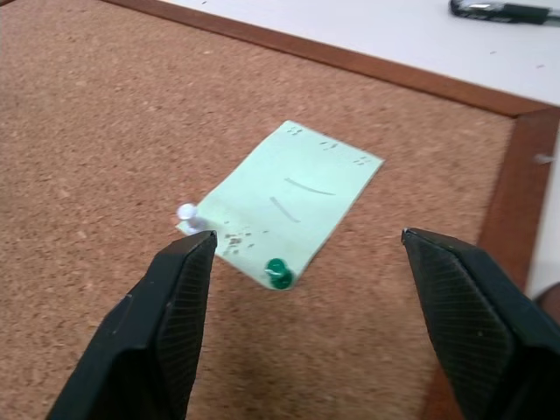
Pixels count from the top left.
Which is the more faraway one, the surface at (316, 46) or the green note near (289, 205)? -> the surface at (316, 46)
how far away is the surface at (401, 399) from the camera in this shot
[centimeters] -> 9 centimeters
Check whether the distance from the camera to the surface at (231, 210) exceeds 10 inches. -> no
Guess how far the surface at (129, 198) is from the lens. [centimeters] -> 14 centimeters
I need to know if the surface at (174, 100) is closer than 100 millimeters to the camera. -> no
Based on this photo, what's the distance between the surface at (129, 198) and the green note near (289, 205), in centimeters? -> 6 centimeters
